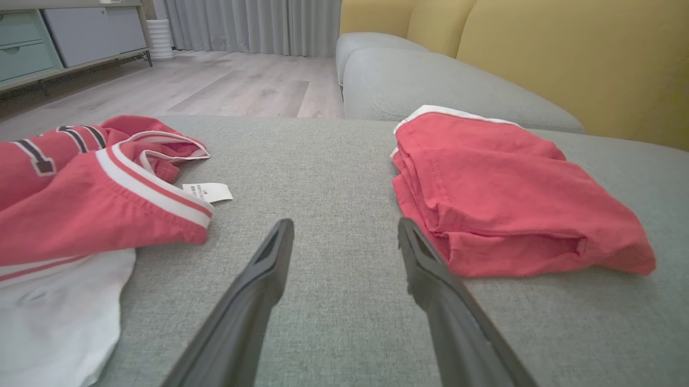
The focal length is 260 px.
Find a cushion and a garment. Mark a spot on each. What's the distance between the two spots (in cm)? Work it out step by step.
Cushion: pixel (398, 79), depth ≈ 74.1 cm
Garment: pixel (518, 218), depth ≈ 17.4 cm
Gap across the image ≈ 36.8 cm
Depth gap = 74.1 − 17.4 = 56.7 cm
Total distance = √(gap across the image² + depth gap²) = √(36.8² + 56.7²) = 67.6 cm
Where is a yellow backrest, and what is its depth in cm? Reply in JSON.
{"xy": [594, 52], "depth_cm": 65.4}
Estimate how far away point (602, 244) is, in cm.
15.1
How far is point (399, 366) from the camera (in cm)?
13.0
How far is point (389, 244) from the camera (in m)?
0.186
